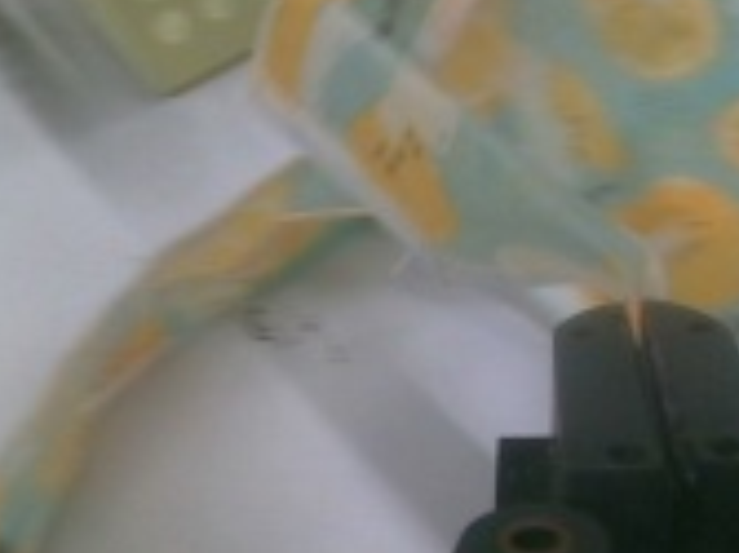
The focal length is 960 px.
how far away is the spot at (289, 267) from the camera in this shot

255 mm

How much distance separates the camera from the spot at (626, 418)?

82 mm

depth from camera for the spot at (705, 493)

73 mm

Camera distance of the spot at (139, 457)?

229 mm

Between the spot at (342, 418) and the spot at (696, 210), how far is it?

94 mm

